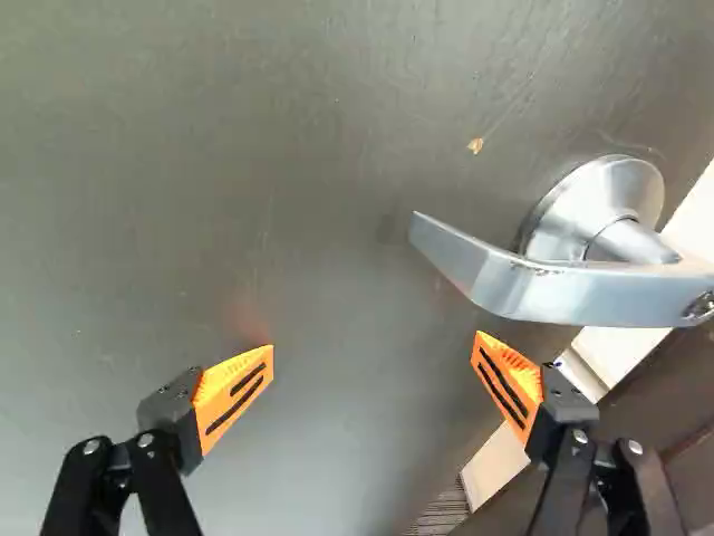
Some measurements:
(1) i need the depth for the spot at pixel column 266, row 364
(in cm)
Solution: Roughly 18.3 cm.
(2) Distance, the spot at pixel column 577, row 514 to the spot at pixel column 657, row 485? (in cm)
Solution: Roughly 3.6 cm.
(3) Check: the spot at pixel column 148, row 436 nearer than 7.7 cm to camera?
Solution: No.
